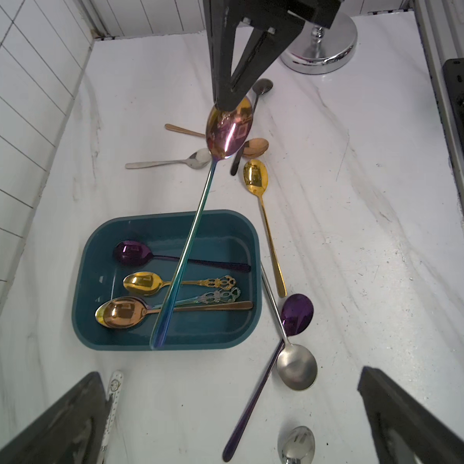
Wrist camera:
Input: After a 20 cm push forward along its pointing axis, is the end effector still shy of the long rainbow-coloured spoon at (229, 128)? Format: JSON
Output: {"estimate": false}
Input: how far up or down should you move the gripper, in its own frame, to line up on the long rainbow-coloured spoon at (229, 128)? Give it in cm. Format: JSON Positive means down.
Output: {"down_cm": -6.6}
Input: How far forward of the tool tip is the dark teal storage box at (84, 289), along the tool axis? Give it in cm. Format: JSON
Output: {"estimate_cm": 21.5}
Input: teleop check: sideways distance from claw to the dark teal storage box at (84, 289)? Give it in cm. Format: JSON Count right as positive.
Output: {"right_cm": -19.0}
